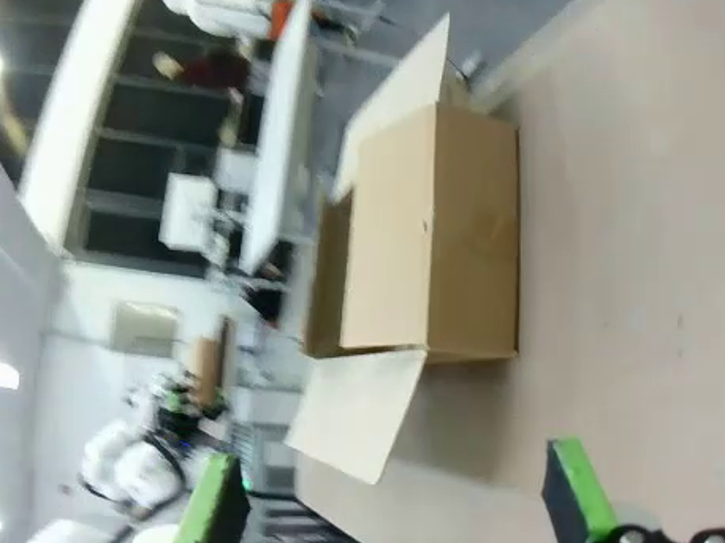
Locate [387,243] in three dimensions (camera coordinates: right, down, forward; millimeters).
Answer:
(24, -29, 571)

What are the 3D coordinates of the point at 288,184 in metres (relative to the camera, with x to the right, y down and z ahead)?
(-0.253, -0.300, 1.944)

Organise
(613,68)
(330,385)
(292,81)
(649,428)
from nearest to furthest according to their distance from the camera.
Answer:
(649,428) → (613,68) → (330,385) → (292,81)

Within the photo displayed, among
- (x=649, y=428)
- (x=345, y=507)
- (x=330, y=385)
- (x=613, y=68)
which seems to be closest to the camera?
(x=649, y=428)

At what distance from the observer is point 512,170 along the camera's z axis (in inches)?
22.67

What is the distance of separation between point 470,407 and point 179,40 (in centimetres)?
615.8

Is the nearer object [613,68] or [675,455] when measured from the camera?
[675,455]

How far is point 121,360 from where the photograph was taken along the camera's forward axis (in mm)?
5341

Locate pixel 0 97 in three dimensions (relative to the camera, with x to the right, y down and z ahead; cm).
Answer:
(-370.5, -182.4, 488.1)

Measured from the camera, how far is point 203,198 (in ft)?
16.687

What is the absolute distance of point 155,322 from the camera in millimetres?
5527

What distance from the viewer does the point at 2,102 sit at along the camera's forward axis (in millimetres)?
4883

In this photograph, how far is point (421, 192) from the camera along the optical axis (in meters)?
0.542

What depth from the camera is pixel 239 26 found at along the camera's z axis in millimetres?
4745

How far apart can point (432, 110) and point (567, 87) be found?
136 mm

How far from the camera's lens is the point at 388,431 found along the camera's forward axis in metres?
0.507

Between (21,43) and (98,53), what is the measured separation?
2.940ft

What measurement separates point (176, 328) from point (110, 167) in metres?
1.875

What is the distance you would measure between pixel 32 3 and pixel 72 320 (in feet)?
11.350

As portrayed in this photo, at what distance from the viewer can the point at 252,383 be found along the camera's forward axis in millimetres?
2523

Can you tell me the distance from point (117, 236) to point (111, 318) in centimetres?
85.6

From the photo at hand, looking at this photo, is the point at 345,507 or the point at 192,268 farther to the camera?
the point at 192,268
